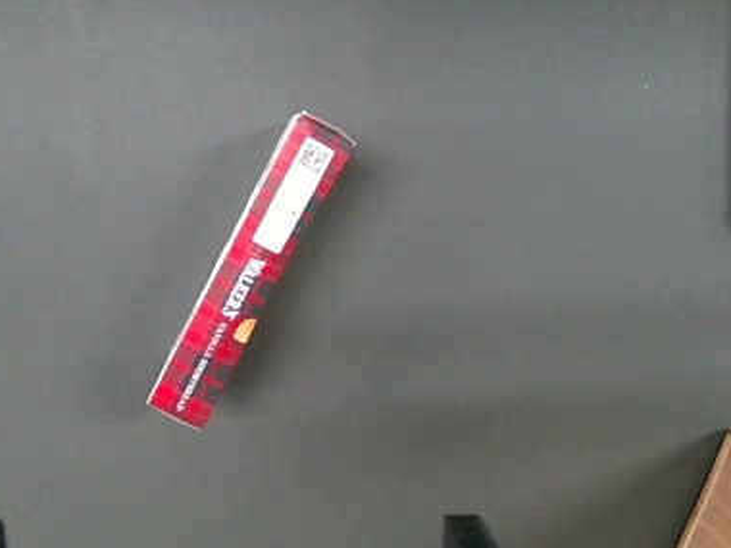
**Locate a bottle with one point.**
I can't tell, because I don't see any bottle.

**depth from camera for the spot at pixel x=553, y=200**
about 58.1 centimeters

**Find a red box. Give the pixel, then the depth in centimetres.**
x=252, y=274, 47.8 centimeters

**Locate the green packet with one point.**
I can't find the green packet in this picture.

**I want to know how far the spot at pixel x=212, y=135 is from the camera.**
about 53.9 centimeters

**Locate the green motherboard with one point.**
I'd need a view that shows the green motherboard, and this one doesn't.

